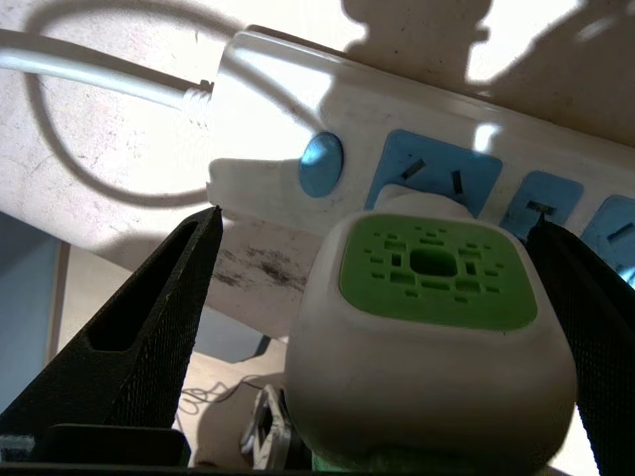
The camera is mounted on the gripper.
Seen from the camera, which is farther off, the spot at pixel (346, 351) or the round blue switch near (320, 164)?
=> the round blue switch near (320, 164)
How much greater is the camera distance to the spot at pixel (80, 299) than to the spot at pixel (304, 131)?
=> 43.2 inches
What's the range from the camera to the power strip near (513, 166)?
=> 4.8 inches
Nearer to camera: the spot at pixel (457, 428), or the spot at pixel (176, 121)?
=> the spot at pixel (457, 428)
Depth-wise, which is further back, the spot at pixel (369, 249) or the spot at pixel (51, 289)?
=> the spot at pixel (51, 289)
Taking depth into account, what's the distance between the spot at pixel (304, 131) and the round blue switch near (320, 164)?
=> 0.4 inches
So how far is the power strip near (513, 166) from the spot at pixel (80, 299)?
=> 52.4 inches
